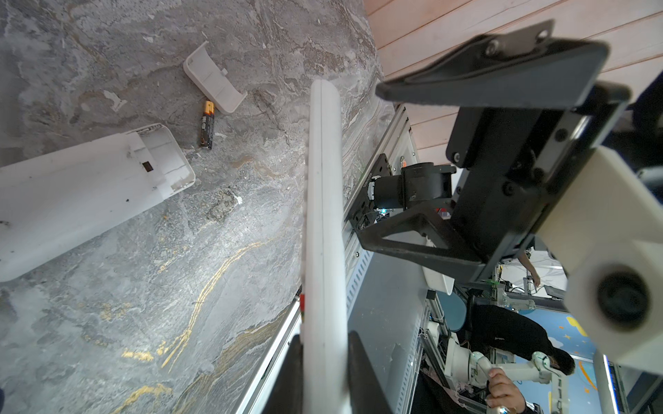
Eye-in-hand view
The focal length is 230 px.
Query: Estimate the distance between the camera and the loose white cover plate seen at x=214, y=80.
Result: about 23.0 cm
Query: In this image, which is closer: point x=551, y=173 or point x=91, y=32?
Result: point x=551, y=173
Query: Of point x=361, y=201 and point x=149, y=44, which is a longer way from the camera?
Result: point x=361, y=201
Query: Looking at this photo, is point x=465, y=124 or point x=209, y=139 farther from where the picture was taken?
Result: point x=209, y=139
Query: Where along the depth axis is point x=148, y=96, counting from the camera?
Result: about 19.5 cm
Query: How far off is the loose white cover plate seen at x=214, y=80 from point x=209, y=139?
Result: about 5.7 cm
